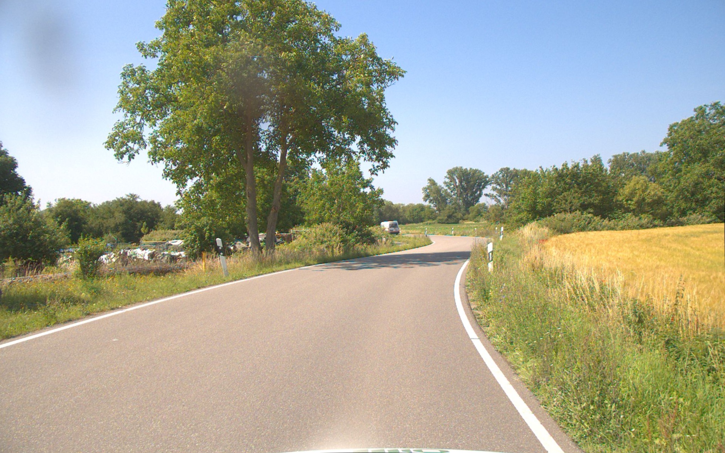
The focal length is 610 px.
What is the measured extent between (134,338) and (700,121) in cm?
7263

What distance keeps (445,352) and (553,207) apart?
5493 centimetres

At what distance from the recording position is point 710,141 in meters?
66.4

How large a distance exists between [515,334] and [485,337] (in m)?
1.10

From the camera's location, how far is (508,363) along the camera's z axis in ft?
23.0

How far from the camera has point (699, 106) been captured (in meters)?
72.1

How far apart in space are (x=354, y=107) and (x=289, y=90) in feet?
10.9

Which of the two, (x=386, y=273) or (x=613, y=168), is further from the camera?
(x=613, y=168)

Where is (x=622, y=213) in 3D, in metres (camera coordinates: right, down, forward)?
(24.81, -0.85, 59.45)

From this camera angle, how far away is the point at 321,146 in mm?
31206

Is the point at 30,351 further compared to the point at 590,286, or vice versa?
the point at 590,286

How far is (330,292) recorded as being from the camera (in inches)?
531

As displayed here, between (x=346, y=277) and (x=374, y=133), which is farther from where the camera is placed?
(x=374, y=133)

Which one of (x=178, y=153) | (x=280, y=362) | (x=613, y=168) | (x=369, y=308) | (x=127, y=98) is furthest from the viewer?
(x=613, y=168)

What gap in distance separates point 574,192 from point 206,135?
144 feet

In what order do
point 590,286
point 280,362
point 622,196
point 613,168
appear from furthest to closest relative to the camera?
1. point 613,168
2. point 622,196
3. point 590,286
4. point 280,362

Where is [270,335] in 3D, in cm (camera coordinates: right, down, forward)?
(-133, 145, 828)

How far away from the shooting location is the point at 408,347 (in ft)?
25.4

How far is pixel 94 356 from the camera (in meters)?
6.77

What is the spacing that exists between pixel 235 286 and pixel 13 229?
30119mm

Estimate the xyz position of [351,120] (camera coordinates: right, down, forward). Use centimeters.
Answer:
(-78, -453, 2838)

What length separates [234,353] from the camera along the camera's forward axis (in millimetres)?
7154

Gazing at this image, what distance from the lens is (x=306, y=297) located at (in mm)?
12601
